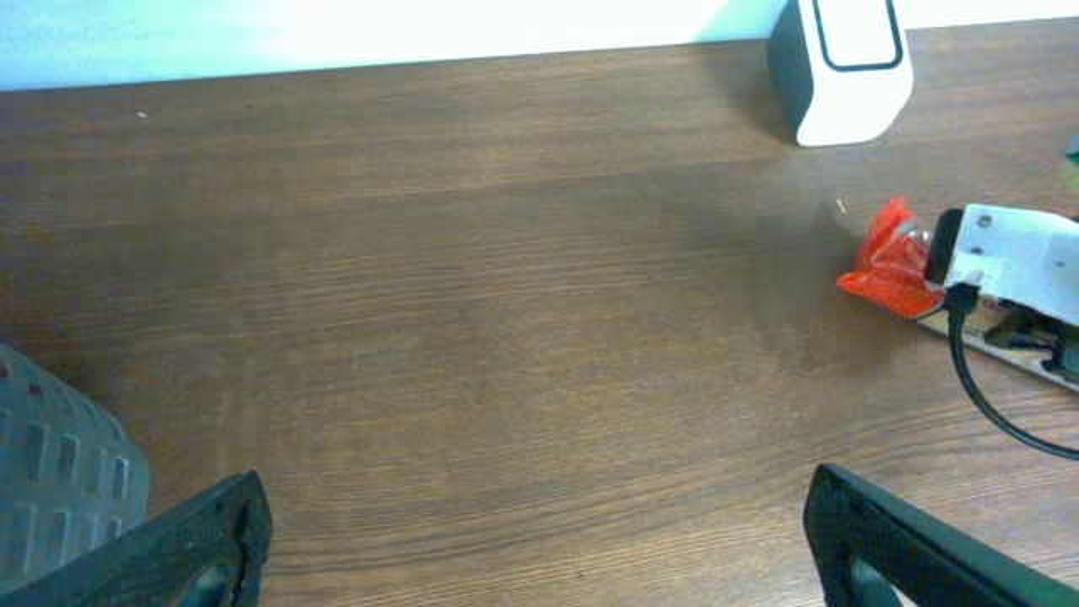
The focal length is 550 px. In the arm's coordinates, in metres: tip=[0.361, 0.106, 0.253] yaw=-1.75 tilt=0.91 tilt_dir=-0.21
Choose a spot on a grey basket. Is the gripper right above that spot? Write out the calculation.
Grey basket: pixel (73, 464)
Spot straight below the gripper: (517, 552)
Error right in the picture ≈ -0.214 m
Error up in the picture ≈ 0.031 m
Picture right, in the arm's axes = (cos(yaw), sin(yaw)) = (cos(-1.75), sin(-1.75)) = (-0.178, -0.984)
Picture up, in the arm's axes = (-sin(yaw), cos(yaw)) = (0.984, -0.178)
Move = error right × picture right + error up × picture up = -0.214 × (-0.178, -0.984) + 0.031 × (0.984, -0.178) = (0.069, 0.205) m
Target = tip + move = (0.361, 0.106) + (0.069, 0.205) = (0.430, 0.311) m
Distance to move = √(0.069² + 0.205²) = 0.216 m
Lined up (within 0.02 m)? 0.216 ≥ 0.02, so no
